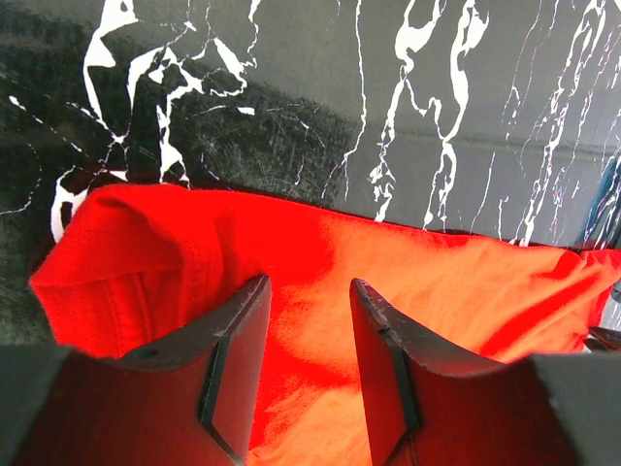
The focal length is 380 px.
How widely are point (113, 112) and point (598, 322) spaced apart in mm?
615

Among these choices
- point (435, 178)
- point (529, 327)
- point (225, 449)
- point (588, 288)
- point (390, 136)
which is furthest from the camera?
point (588, 288)

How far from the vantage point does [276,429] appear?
18.3 cm

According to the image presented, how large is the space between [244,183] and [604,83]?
1.081 feet

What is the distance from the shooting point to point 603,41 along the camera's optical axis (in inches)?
11.00

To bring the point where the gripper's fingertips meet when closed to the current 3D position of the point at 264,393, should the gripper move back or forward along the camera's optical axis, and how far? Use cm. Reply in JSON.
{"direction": "forward", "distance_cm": 2.2}

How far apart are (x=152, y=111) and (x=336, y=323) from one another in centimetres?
12.4

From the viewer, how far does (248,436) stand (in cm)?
11.2

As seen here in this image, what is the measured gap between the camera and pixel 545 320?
1.140 feet

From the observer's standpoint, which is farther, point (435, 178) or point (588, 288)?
point (588, 288)

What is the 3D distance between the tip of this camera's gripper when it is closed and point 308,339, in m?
0.040

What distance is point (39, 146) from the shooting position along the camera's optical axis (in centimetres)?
9.7

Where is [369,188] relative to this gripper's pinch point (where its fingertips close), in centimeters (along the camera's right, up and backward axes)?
(2.8, 4.1, -2.7)

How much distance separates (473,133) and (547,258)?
0.174 metres

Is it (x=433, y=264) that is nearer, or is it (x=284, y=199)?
(x=284, y=199)

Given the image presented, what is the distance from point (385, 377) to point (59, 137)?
3.99 inches

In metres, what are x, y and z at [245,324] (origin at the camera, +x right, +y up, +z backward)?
(-0.018, -0.024, -0.101)

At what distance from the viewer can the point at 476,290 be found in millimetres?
268

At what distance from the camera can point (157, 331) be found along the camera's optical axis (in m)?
0.129

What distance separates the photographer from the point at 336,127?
0.154 meters

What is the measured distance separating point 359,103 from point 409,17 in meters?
0.044

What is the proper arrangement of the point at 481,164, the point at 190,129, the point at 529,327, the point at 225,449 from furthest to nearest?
the point at 529,327 → the point at 481,164 → the point at 190,129 → the point at 225,449

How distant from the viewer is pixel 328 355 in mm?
189

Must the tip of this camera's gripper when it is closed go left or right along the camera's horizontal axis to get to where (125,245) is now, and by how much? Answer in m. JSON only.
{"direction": "left", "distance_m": 0.055}

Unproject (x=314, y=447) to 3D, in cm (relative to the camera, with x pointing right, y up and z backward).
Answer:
(0.2, -11.7, -20.8)

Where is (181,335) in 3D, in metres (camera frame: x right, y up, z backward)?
(-0.029, -0.022, -0.085)

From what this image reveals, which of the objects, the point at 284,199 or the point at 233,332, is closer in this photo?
the point at 233,332
